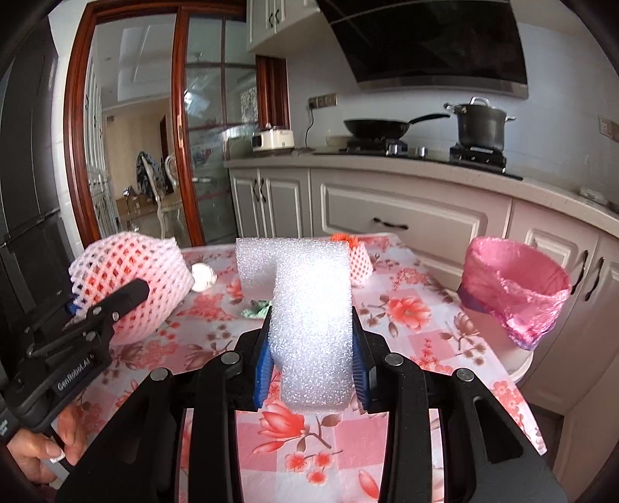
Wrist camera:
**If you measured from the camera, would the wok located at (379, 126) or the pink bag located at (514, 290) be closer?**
pink bag

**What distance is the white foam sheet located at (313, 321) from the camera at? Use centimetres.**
10.2

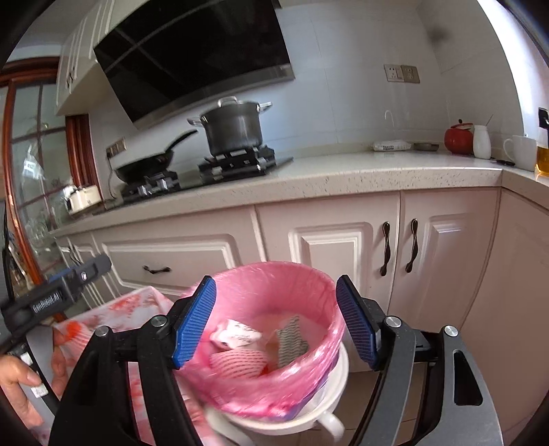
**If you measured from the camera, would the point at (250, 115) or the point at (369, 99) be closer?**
point at (250, 115)

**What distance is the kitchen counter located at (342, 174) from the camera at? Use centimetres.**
34.7

